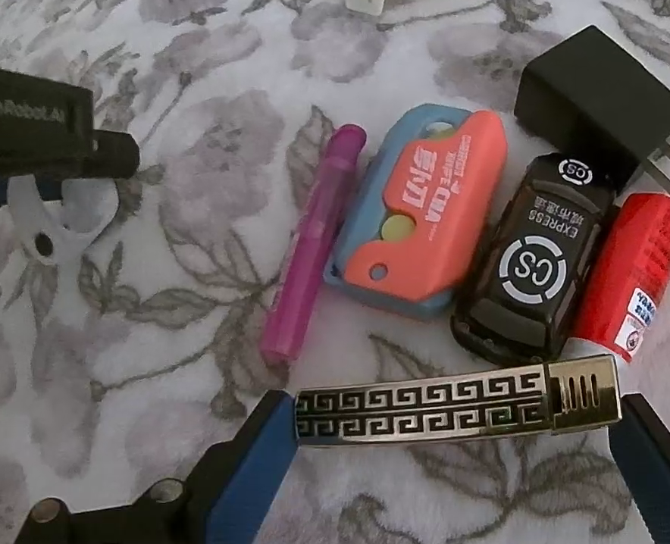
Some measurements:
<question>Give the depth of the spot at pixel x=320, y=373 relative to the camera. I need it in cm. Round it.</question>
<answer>14</answer>
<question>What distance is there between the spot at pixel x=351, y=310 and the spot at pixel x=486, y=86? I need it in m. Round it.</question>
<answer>0.10</answer>
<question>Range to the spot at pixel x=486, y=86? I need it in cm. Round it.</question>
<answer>17</answer>
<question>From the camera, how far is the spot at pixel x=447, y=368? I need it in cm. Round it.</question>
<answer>13</answer>
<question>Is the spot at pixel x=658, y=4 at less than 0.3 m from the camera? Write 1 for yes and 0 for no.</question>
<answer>1</answer>
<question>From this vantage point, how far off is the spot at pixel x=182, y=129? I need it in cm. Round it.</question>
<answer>20</answer>
